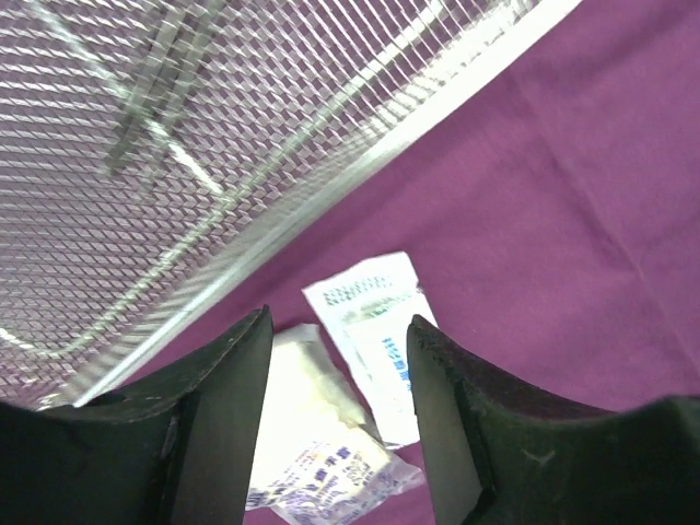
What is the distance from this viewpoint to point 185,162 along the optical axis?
20.7 cm

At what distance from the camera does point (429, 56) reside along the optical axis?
0.621ft

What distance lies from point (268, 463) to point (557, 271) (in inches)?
7.57

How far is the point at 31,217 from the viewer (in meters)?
0.22

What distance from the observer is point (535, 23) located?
0.13 m

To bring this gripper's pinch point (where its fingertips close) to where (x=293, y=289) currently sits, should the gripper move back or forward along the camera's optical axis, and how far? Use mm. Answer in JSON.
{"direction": "forward", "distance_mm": 86}

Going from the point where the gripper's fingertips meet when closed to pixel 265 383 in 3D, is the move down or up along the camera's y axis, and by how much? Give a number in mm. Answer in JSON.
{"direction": "down", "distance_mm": 19}

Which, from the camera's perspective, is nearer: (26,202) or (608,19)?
(608,19)

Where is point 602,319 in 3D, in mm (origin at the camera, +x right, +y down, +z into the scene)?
(152, 32, 247)

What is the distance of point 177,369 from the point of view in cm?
9.1

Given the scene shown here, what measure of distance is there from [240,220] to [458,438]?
0.17 m

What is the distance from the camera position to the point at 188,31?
0.604 ft

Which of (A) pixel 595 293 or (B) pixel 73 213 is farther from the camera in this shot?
(A) pixel 595 293

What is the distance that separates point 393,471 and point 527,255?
0.16 m

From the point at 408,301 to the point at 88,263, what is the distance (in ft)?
0.57

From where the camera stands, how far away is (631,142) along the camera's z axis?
0.21 meters

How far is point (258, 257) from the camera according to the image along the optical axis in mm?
160

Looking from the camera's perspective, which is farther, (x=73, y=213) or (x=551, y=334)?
(x=551, y=334)

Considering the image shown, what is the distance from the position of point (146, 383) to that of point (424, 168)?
166 millimetres

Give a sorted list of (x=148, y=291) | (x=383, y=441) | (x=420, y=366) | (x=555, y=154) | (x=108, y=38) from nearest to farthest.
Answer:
(x=420, y=366)
(x=108, y=38)
(x=555, y=154)
(x=148, y=291)
(x=383, y=441)

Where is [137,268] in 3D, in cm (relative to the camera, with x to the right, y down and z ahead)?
(-10.9, 0.2, 22.8)

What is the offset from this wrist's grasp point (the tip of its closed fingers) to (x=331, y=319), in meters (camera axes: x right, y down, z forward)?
(-0.004, 0.011, 0.090)

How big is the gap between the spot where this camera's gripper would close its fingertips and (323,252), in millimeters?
82

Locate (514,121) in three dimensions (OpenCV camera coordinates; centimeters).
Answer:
(8.2, -6.8, 20.2)

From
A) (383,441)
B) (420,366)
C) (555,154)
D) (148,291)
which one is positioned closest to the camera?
(420,366)

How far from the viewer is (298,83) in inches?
7.62
